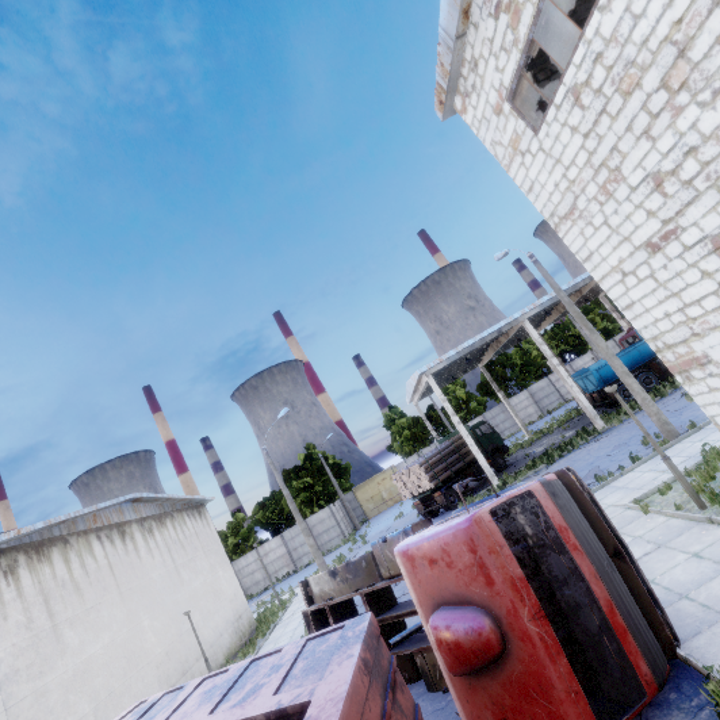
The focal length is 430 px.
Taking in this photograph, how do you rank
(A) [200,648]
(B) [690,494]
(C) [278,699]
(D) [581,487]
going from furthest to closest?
1. (A) [200,648]
2. (B) [690,494]
3. (D) [581,487]
4. (C) [278,699]

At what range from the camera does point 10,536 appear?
1250cm

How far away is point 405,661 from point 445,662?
4698 millimetres

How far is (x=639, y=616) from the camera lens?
21.3 ft

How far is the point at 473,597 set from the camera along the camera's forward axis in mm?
6154

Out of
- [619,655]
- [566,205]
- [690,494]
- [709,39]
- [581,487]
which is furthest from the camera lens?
[690,494]

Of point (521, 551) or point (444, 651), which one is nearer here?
point (444, 651)

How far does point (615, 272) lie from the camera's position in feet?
29.3

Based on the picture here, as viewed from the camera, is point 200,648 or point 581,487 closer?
point 581,487

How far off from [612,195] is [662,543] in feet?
25.1

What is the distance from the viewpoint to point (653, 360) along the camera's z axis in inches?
1178

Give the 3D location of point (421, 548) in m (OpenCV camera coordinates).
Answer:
(0.91, 2.87, 6.71)

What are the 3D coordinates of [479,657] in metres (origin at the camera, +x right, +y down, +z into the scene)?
(1.53, 3.85, 5.80)

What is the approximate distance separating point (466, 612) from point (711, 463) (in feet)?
32.5

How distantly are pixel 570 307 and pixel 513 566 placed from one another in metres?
14.6

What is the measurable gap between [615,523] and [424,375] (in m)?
15.9

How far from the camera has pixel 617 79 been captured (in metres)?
6.61

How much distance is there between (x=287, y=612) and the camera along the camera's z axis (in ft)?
83.8

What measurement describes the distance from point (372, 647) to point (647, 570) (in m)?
7.79

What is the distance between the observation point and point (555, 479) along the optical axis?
286 inches

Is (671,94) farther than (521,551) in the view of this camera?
No

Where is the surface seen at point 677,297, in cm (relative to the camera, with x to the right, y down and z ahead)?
(551, -111, 787)

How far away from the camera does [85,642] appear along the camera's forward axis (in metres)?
13.9
